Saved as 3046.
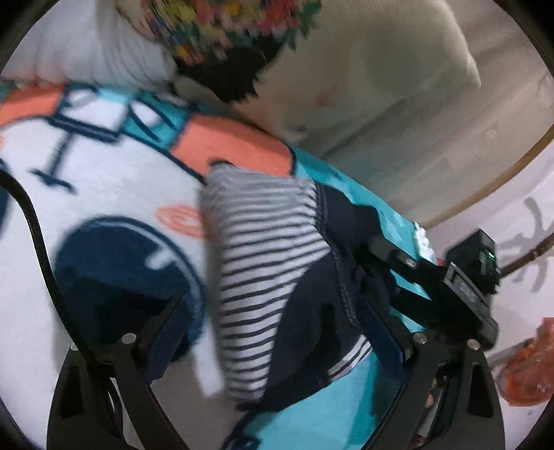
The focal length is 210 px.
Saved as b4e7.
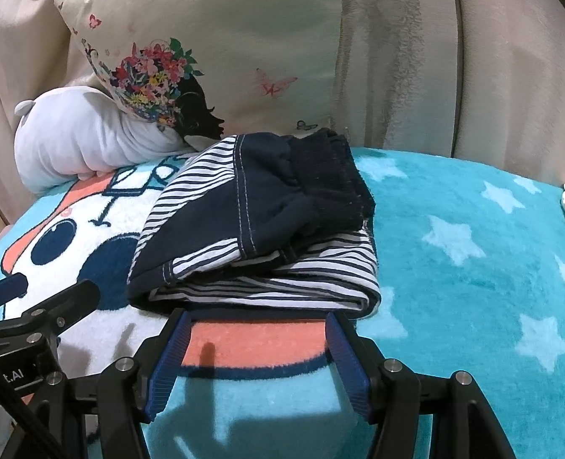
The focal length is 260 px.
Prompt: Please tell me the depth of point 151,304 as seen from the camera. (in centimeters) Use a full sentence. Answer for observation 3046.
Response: Point 151,304 lies at roughly 10.5 centimetres from the camera.

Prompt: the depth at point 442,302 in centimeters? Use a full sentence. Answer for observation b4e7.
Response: Measured from the camera, point 442,302 is 14.4 centimetres away.

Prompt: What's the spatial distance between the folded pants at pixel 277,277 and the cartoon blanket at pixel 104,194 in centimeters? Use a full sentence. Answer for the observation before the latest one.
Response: The folded pants at pixel 277,277 and the cartoon blanket at pixel 104,194 sit about 13.1 centimetres from each other.

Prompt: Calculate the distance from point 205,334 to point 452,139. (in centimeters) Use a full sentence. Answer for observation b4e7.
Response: A straight line from point 205,334 to point 452,139 would be 35.3 centimetres long.

